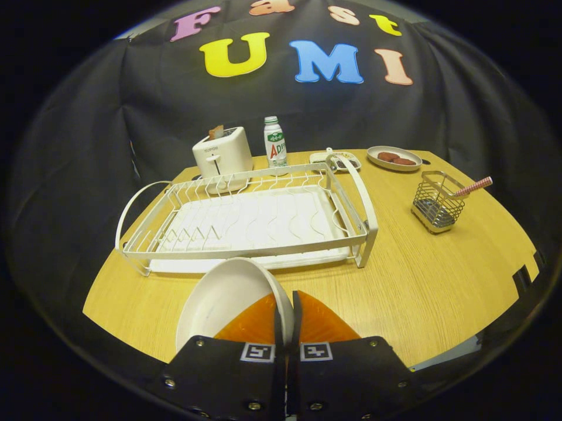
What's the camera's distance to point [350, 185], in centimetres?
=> The depth is 45.4 centimetres.
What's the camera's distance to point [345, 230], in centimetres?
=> The depth is 29.7 centimetres.
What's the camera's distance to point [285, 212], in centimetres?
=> The depth is 37.7 centimetres.
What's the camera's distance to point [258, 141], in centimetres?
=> The depth is 80.0 centimetres.
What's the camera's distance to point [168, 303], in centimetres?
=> The depth is 21.5 centimetres.
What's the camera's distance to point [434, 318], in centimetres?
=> The depth is 13.3 centimetres.
